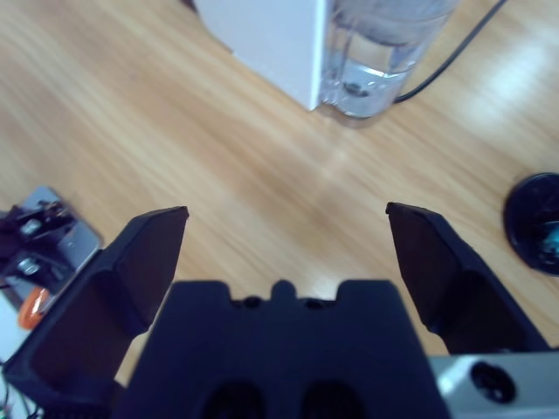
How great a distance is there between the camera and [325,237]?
283 millimetres

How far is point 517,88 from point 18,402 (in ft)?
2.220

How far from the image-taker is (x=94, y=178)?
306mm

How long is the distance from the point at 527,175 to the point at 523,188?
22 mm

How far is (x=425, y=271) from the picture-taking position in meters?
0.090

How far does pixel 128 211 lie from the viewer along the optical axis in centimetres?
29.8

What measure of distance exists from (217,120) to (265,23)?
11.8cm

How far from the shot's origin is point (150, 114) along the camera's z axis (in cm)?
31.3

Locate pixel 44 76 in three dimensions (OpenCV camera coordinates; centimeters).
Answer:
(-31.8, -19.1, 32.9)

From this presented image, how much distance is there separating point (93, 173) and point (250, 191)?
0.191 m

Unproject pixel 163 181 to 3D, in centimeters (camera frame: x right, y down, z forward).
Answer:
(-14.2, -4.7, 30.1)

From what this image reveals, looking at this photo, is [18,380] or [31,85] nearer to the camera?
[18,380]

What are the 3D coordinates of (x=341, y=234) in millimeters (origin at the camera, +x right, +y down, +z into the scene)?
(61, 14, 282)

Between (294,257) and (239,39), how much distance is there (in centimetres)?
24.2

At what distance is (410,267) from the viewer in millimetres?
100

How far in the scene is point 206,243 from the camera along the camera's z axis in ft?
0.946

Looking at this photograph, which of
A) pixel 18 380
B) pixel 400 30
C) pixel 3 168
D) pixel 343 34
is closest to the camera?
pixel 18 380

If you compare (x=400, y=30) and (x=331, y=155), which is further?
(x=331, y=155)

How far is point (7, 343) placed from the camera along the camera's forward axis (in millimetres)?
289

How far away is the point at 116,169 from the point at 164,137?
0.223ft

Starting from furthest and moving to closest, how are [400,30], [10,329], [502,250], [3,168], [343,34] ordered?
[3,168]
[10,329]
[502,250]
[343,34]
[400,30]

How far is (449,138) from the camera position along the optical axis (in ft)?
0.954
